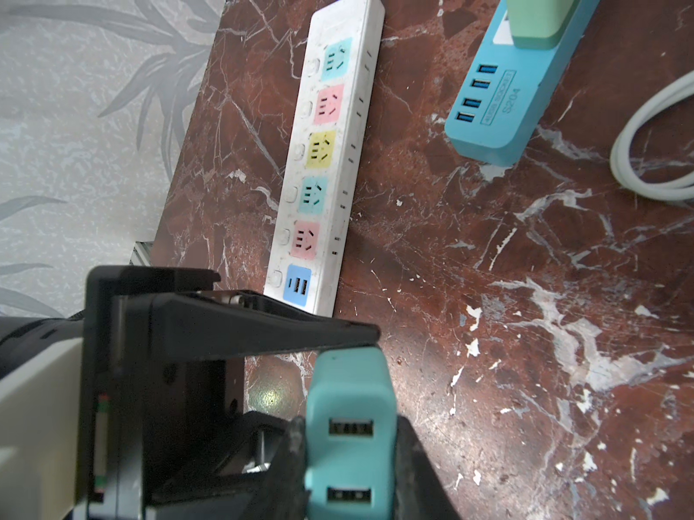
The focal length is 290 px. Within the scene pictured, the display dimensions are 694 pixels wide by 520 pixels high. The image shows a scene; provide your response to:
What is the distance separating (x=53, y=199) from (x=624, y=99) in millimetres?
788

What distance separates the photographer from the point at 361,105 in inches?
11.13

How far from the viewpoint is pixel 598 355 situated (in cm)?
17.5

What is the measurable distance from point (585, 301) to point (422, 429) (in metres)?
0.143

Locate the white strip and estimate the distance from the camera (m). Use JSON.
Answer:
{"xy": [346, 148], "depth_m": 0.274}

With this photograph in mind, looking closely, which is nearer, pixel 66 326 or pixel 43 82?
pixel 66 326

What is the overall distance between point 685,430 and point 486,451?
0.102 meters

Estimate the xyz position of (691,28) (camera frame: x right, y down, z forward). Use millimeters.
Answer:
(192, -121, 167)

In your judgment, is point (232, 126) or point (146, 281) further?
point (232, 126)

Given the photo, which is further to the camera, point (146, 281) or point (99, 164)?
point (99, 164)

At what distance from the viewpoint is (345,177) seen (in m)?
0.277

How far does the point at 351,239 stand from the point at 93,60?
0.564 meters

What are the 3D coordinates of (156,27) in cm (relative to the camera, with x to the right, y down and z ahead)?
(-34.4, -39.4, 53.0)

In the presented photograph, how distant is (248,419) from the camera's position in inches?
5.97

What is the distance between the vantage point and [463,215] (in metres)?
0.230

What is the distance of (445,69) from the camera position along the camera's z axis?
252 millimetres

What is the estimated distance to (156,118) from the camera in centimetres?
58.5

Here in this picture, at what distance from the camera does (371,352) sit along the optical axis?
0.342ft
